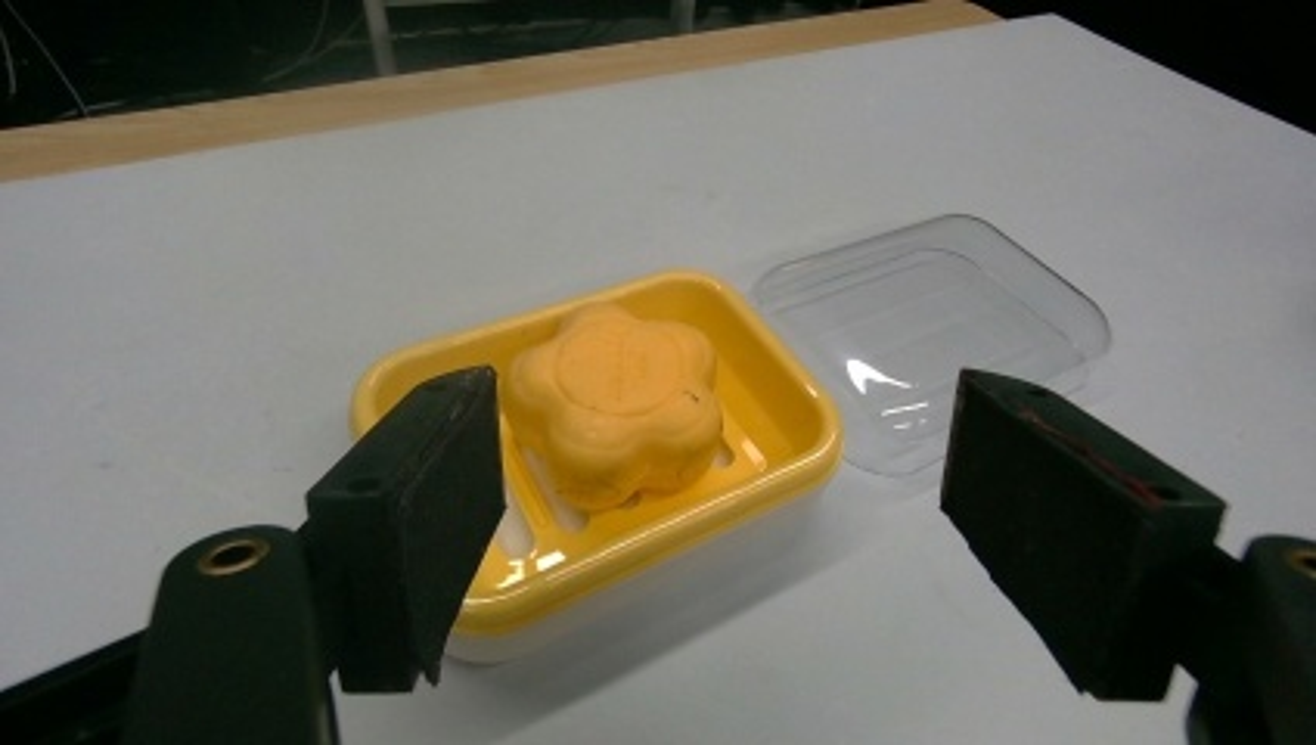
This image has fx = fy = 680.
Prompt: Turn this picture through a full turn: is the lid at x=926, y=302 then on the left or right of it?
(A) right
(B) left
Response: (A) right

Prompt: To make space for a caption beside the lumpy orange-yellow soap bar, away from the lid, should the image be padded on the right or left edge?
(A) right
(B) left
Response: (B) left

